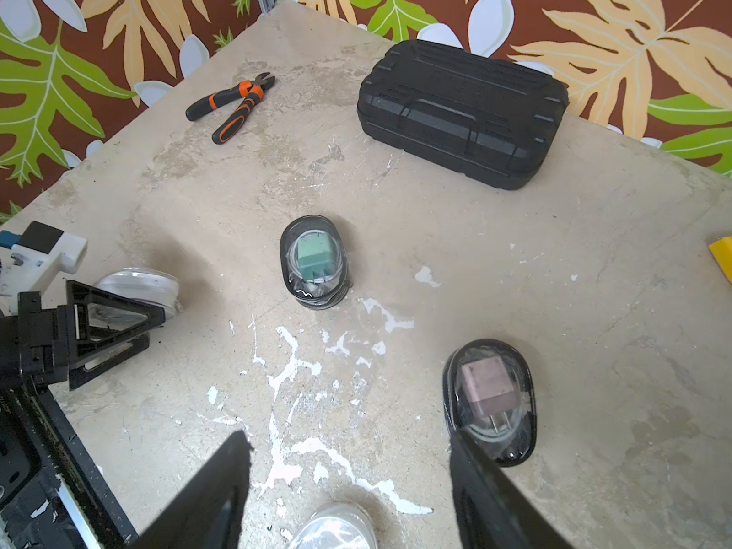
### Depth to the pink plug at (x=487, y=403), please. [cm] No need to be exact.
Around 29 cm.

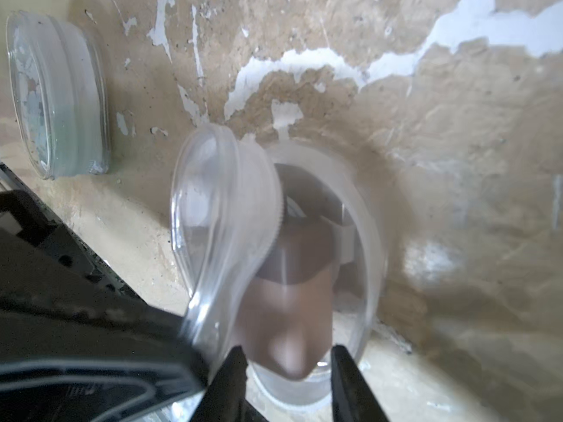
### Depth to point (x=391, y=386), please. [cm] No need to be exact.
Around 11 cm.

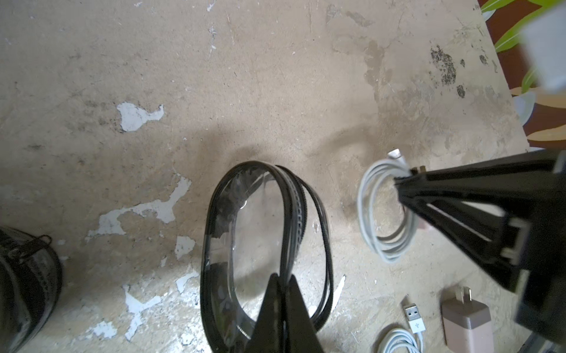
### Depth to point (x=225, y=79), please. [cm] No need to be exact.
Around 18 cm.

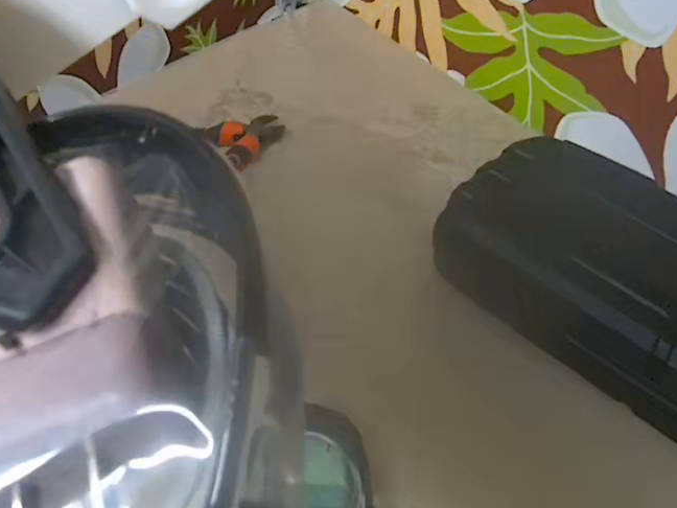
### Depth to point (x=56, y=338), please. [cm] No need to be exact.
Around 10 cm.

